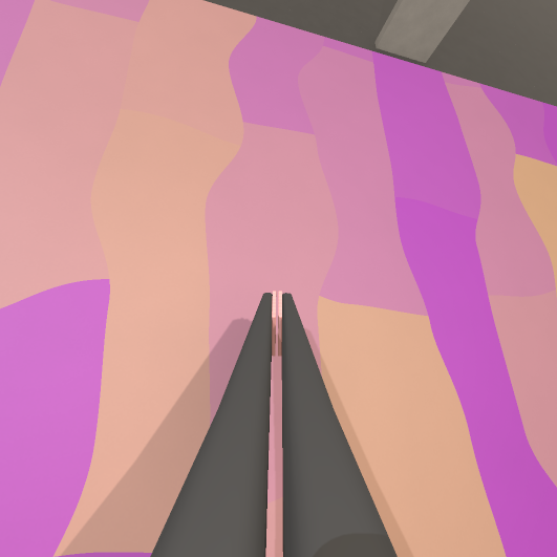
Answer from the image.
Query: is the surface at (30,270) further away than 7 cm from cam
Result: yes
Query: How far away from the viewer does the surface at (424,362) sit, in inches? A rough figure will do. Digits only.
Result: 6
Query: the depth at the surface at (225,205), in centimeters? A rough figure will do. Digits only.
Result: 16
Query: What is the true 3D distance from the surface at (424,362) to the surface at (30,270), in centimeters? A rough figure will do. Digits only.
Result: 15
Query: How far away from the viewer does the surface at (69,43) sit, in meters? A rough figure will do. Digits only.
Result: 0.17
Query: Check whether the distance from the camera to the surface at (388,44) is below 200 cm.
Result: yes
